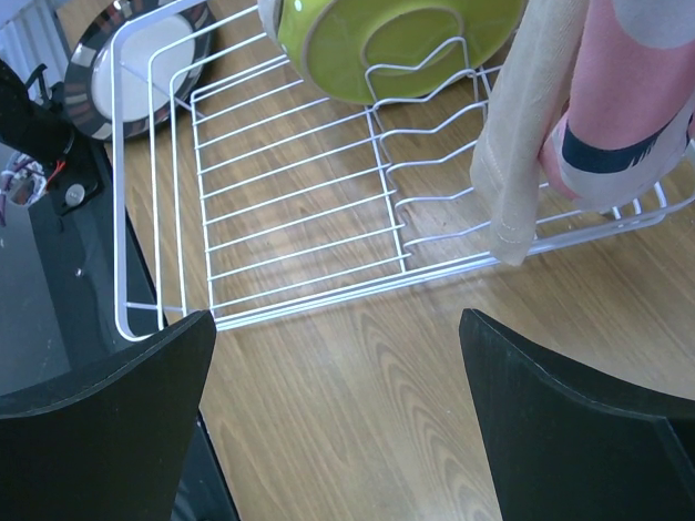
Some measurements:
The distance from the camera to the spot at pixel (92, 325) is 48.5 cm.
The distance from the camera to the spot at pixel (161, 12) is 40.8 cm.
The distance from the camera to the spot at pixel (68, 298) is 50.5 cm.
